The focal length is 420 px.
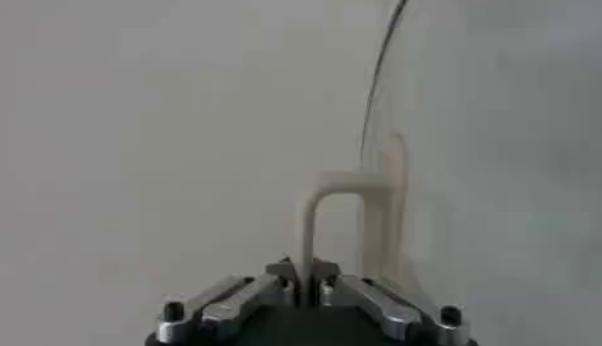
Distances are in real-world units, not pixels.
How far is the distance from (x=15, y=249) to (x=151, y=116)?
0.750 ft

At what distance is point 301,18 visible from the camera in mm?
472

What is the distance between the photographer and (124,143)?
476mm

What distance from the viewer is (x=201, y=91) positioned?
1.556 ft

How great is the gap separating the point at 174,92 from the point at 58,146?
14.9 centimetres

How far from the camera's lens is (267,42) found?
47.2 centimetres

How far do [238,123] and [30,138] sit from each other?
241mm

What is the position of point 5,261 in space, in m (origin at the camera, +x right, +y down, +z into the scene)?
(-0.352, 0.105, 0.485)

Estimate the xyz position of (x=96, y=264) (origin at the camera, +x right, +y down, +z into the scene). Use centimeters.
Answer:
(-24.5, 11.0, 49.3)

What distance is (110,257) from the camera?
0.493 meters

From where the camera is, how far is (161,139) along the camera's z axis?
0.479 metres

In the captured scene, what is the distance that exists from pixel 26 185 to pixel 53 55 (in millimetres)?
154

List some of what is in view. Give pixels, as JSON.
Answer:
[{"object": "glass", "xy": [538, 156]}]

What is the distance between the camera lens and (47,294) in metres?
0.494

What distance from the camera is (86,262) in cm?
49.2
